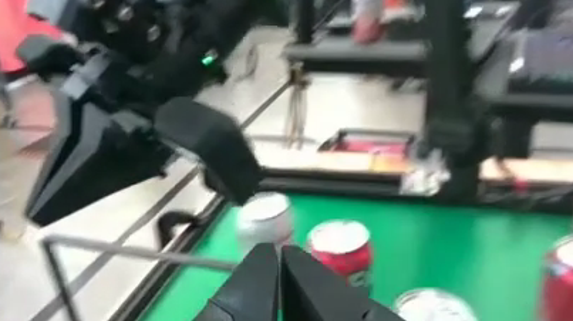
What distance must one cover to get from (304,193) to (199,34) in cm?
52.8

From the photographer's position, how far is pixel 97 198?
0.257 m

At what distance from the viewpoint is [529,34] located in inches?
49.52

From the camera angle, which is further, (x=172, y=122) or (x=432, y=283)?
(x=432, y=283)

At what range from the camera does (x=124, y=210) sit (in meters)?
2.448

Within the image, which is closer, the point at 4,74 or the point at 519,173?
the point at 519,173

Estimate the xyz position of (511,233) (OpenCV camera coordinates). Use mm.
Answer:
(295, 98, 639)

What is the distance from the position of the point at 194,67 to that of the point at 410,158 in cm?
62.4

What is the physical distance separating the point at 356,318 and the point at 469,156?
668 mm

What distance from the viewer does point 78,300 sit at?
1.790 m

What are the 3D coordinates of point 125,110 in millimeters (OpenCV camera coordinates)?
(-89, -28, 249)

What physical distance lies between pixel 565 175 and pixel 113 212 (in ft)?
7.231

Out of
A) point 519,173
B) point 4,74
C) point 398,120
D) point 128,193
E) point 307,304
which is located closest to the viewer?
point 307,304

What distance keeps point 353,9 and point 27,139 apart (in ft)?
10.929

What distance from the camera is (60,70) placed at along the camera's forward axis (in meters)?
0.282

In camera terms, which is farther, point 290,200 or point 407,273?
point 290,200

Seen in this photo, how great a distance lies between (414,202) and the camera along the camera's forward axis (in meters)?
0.725

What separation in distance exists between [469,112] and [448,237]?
167 mm

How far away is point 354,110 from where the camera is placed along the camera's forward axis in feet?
10.993

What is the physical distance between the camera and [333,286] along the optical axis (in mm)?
81

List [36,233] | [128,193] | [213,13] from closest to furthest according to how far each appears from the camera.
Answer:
[213,13] → [36,233] → [128,193]

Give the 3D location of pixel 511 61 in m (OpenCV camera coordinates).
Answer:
(0.491, -0.216, 1.087)

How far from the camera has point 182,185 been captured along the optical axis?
268.1 cm
